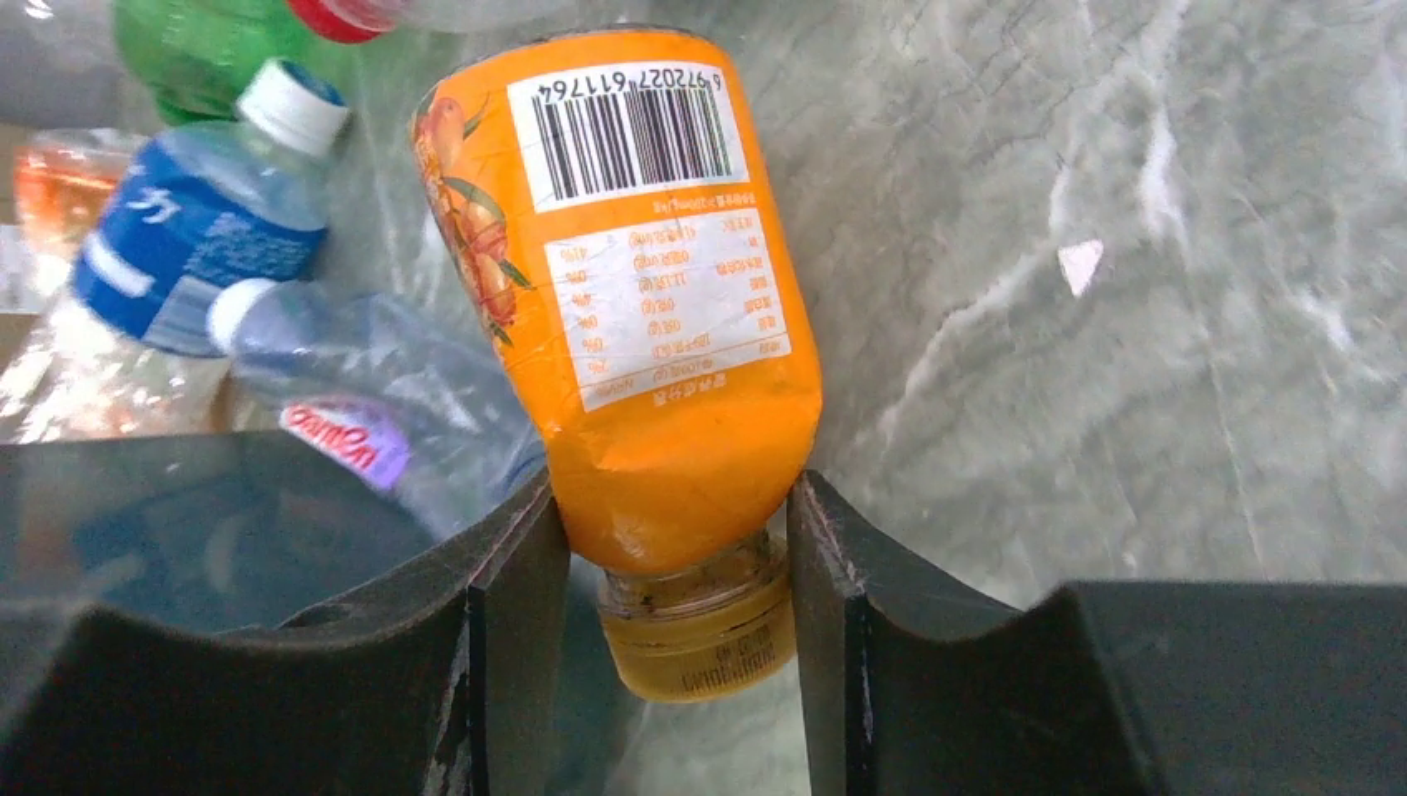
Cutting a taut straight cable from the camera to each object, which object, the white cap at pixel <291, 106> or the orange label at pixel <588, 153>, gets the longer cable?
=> The white cap
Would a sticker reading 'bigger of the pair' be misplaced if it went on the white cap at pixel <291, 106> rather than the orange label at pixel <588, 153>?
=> Yes
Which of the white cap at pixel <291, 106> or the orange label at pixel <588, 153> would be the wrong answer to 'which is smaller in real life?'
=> The orange label
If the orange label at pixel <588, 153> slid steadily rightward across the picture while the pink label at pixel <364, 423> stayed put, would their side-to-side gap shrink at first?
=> No
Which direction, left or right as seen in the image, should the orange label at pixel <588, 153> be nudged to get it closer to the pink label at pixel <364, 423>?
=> Left
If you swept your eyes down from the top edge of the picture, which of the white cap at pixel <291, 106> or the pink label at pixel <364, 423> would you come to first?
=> The white cap
